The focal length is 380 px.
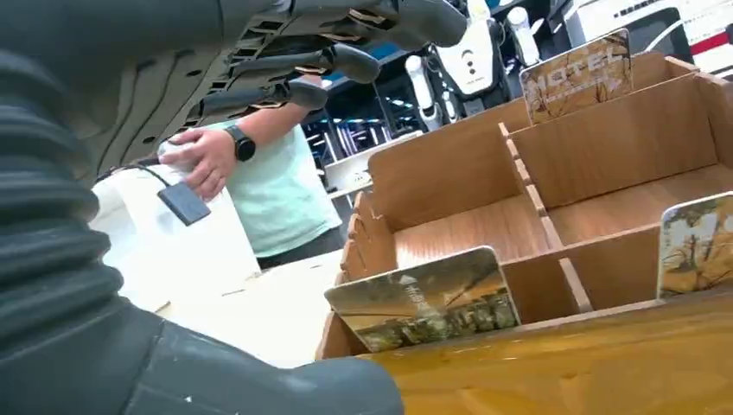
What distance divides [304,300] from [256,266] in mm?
317

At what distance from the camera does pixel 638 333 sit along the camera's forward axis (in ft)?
0.34

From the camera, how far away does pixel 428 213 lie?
0.27 m

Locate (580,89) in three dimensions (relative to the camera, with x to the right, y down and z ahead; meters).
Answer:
(0.116, -0.065, 0.201)

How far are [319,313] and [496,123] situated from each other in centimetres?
26.8

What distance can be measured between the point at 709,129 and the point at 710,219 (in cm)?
15.0

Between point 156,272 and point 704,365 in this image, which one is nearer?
point 704,365

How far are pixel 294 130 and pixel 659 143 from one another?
774 millimetres

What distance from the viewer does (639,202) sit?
7.64 inches

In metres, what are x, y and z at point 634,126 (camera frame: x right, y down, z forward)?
(0.144, -0.044, 0.198)

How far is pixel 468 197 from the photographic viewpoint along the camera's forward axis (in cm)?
25.7

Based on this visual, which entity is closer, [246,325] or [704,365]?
[704,365]

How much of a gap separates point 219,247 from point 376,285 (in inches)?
24.31

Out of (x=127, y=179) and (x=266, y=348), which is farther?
(x=127, y=179)

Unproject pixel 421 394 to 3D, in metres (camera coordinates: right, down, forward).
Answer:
(0.019, 0.063, 0.127)

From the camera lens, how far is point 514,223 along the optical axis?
0.23 metres

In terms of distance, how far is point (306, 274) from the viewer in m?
0.59

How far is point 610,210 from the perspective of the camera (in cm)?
19.8

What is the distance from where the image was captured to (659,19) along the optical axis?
117.4cm

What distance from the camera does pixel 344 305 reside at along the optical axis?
0.390 feet

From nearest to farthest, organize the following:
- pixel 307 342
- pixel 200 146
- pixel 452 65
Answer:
pixel 307 342, pixel 200 146, pixel 452 65

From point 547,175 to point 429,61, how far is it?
2107 mm

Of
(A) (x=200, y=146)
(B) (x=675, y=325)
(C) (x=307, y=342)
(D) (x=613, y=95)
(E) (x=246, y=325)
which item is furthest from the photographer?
(A) (x=200, y=146)
